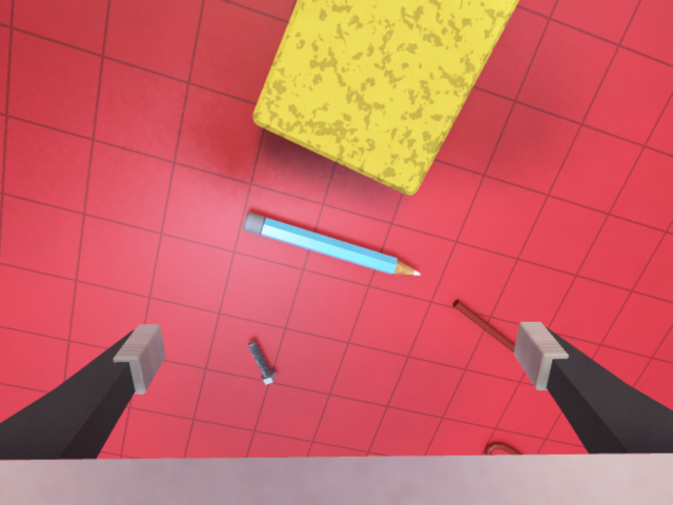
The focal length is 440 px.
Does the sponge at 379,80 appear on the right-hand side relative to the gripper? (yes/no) Yes
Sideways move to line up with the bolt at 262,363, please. 4.2 centimeters left
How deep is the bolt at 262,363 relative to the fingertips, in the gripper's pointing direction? About 9.3 centimeters
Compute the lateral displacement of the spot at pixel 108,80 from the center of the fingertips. 10.2 centimeters left
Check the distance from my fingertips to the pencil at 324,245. About 9.5 centimeters
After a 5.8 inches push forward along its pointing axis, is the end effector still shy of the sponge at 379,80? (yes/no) No
